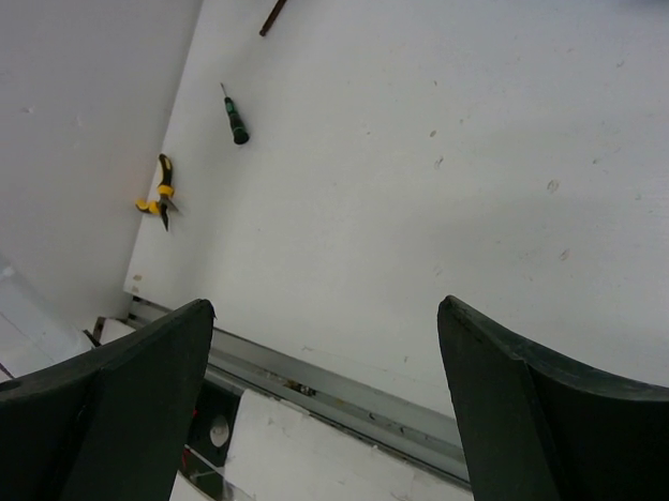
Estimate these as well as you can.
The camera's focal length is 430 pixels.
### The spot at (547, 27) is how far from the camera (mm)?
~293 millimetres

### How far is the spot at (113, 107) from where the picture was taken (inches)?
~26.5 inches

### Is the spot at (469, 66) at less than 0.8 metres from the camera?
yes

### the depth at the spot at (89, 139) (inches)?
~25.7 inches

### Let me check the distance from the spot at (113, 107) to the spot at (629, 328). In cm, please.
~73.2 centimetres

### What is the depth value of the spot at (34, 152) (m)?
~0.604 metres

